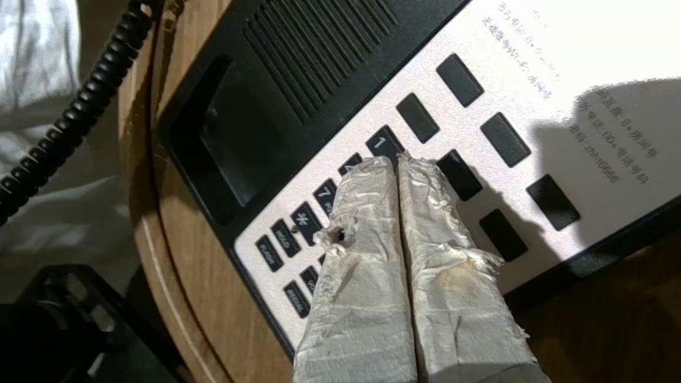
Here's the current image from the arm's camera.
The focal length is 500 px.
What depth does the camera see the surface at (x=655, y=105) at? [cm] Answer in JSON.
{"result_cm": 11.4}
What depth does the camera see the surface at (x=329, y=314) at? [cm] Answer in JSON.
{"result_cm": 7.8}
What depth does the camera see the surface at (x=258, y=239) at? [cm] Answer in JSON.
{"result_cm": 20.4}
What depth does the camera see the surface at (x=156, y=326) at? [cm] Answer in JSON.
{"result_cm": 49.0}
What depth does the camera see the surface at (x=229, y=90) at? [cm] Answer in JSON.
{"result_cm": 21.2}
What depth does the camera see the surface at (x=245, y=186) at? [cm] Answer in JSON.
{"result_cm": 22.4}
